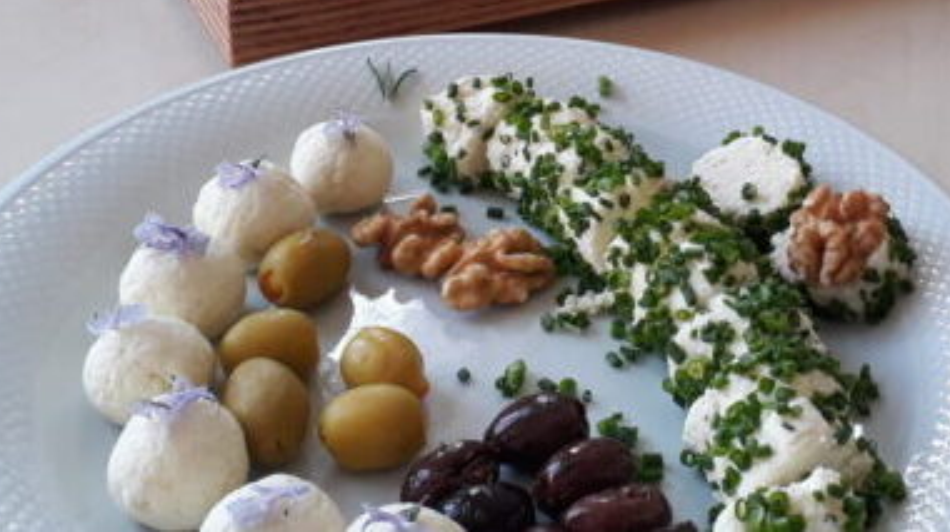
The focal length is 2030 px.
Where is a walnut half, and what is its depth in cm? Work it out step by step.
Position in the image: (498, 270)
Endpoints: (443, 293), (546, 251)
Apparent size = √((546 - 443)² + (293 - 251)²) = 111 px
True size ≈ 2.7 cm
Distance = focal length × true size / apparent size = 2030 × 2.7 / 111 = 49.4 cm
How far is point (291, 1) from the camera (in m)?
0.57
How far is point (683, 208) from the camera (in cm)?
48.7
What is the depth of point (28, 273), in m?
0.48
